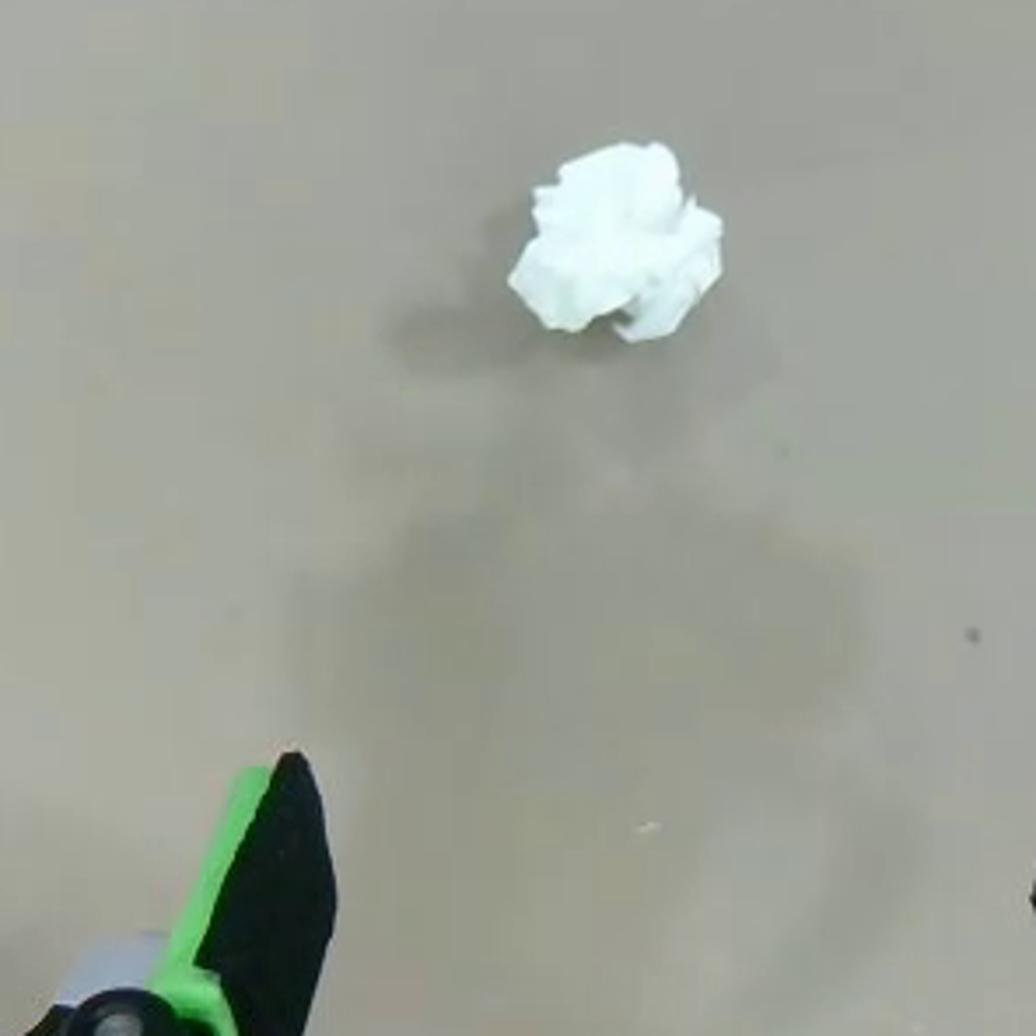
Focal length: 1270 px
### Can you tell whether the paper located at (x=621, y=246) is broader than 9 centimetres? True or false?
false

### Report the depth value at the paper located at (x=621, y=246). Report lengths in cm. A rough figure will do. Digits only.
33

